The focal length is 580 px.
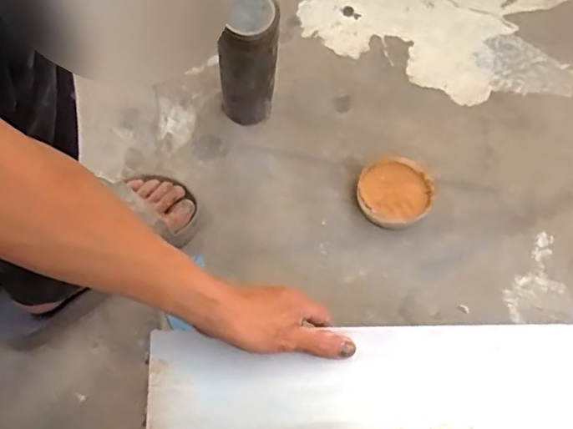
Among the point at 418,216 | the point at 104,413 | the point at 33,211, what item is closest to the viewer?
the point at 33,211

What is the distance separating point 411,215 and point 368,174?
0.077 m

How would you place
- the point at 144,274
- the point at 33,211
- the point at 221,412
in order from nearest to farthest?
1. the point at 33,211
2. the point at 144,274
3. the point at 221,412

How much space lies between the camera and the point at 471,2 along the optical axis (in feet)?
2.890

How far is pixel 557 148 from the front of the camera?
81.3cm

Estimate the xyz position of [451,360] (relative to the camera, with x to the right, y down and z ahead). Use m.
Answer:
(0.151, 0.134, 0.534)

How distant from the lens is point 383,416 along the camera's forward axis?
514 millimetres

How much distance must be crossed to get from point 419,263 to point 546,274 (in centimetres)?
17.1

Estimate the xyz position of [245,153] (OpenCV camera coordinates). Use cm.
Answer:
(-5.5, -8.2, 79.0)

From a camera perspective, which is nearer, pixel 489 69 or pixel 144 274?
pixel 144 274

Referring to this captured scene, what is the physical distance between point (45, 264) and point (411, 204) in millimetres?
501

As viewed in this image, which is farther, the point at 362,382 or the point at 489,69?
the point at 489,69

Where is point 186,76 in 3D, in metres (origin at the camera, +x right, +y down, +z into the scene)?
(-0.140, -0.194, 0.821)

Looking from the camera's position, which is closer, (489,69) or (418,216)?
(418,216)

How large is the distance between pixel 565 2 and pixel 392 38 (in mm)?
276

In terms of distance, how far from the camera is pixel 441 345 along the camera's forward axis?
21.09 inches

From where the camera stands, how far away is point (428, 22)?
0.871 m

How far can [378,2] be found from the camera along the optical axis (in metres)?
0.877

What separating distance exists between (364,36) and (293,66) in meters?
0.120

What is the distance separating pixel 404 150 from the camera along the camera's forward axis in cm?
80.2

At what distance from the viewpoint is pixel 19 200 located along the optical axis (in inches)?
14.02

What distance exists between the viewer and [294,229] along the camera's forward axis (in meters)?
0.769

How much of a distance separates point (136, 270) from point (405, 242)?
0.431 metres
